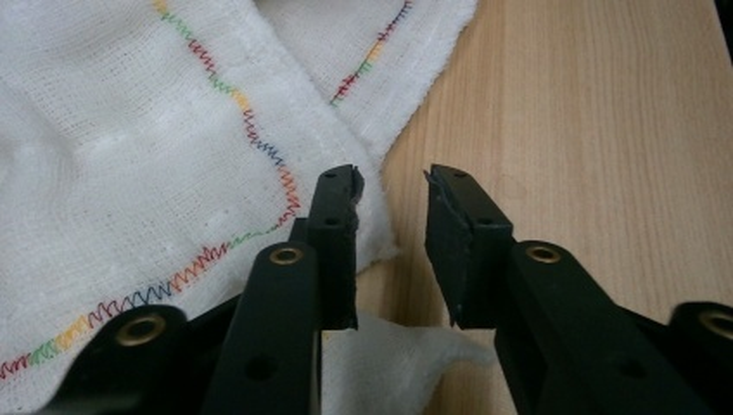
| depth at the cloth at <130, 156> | 13 centimeters. |
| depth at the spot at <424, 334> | 11 centimeters. |
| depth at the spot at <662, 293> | 11 centimeters. |
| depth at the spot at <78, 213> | 12 centimeters. |
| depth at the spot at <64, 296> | 11 centimeters. |
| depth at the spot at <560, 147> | 13 centimeters. |
